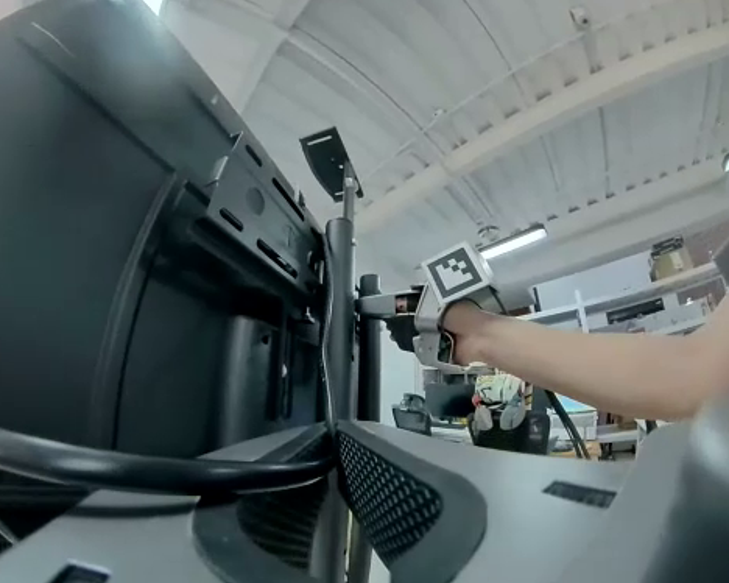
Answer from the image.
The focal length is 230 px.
Please estimate how far the point at (441,353) lies from the point at (154,139). Measure in cm. -> 43.3
Judging by depth only, is the point at (281,108) nearer to the viewer than the point at (206,123)? -> no
Let me know the depth of the point at (278,276). Measure in cm. -> 25.5
